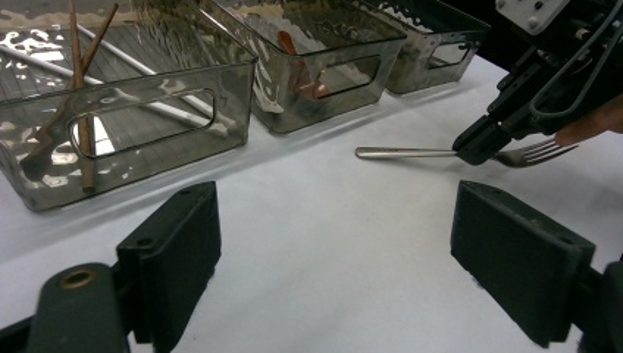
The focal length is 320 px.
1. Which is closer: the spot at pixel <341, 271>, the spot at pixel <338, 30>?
The spot at pixel <341, 271> is nearer.
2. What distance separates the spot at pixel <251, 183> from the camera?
Estimated at 24.0 centimetres.
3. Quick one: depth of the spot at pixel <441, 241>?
Approximately 23.7 centimetres.
